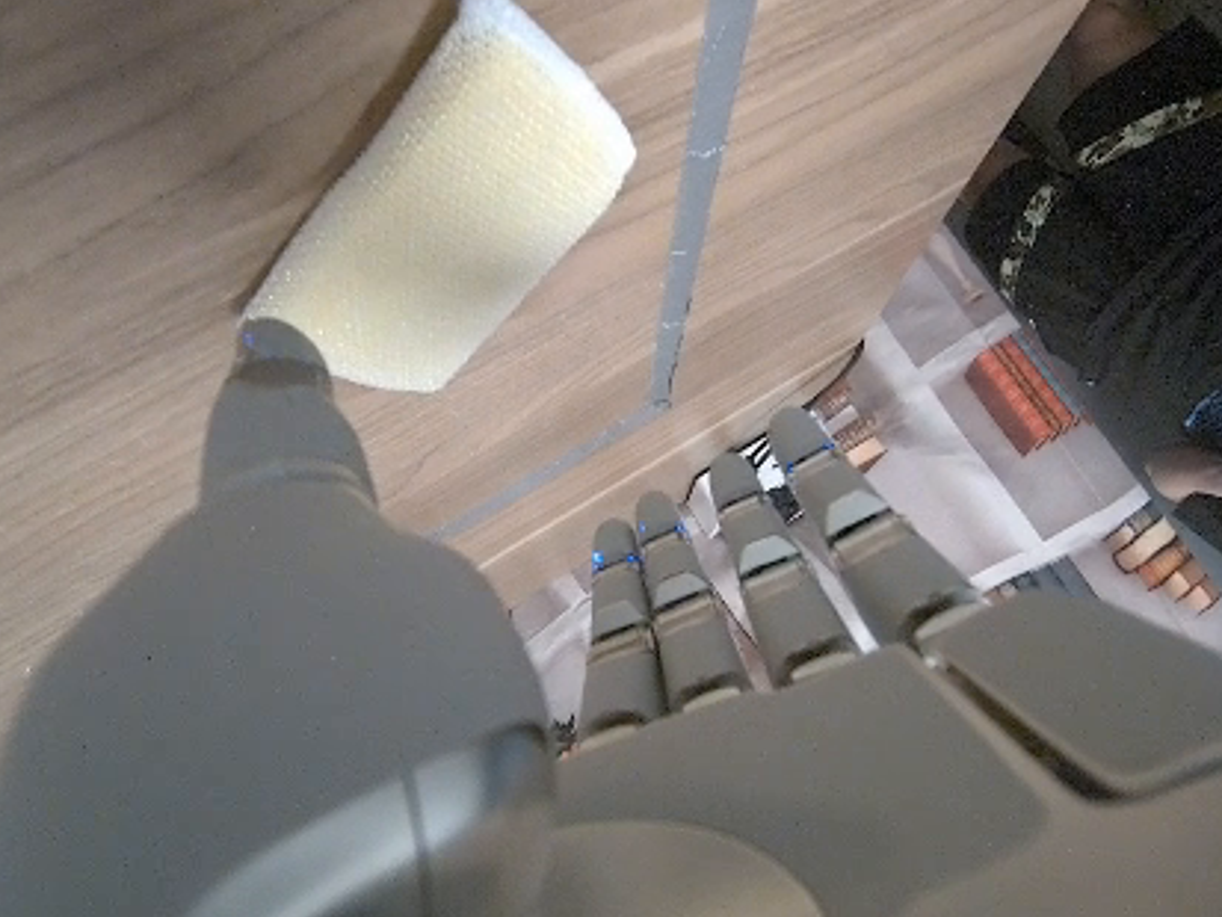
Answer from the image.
Operator: How long is the sponge in actual size?
A. 3 in B. 4 in
Robot: B
Operator: In this image, is the sponge narrower than 4.4 in?
A. Yes B. No
Robot: A
